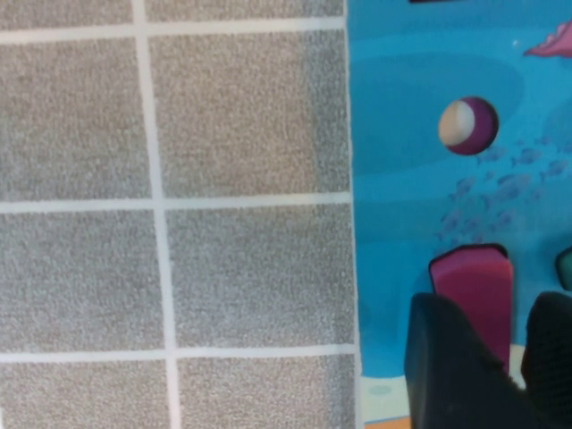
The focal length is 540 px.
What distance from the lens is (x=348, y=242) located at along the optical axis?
0.130 m

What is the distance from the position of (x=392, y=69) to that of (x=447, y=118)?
1.6cm

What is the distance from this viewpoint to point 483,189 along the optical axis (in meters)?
0.120

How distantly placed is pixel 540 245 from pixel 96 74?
0.106m

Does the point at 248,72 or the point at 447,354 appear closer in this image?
the point at 447,354

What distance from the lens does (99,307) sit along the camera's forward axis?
13.6cm

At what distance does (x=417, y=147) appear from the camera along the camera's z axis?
11.8 cm

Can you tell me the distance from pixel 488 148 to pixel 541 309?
0.116 feet

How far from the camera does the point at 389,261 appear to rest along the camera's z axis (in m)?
0.125

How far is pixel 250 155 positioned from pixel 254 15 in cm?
3.0

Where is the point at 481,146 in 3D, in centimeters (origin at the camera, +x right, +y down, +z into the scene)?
(4.2, -1.6, 11.8)

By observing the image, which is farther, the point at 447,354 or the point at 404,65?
the point at 404,65

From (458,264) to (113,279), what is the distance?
82 millimetres

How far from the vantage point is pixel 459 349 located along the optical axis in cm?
8.7

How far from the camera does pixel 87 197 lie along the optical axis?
0.130m

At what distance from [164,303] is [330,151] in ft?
0.182

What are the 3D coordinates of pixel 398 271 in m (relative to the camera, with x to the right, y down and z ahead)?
(0.025, 0.012, 0.125)

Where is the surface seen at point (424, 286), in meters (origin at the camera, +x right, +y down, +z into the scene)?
(0.031, 0.015, 0.125)

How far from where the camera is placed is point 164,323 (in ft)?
0.447

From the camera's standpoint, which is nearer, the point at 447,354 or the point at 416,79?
the point at 447,354

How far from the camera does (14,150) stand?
0.420 feet
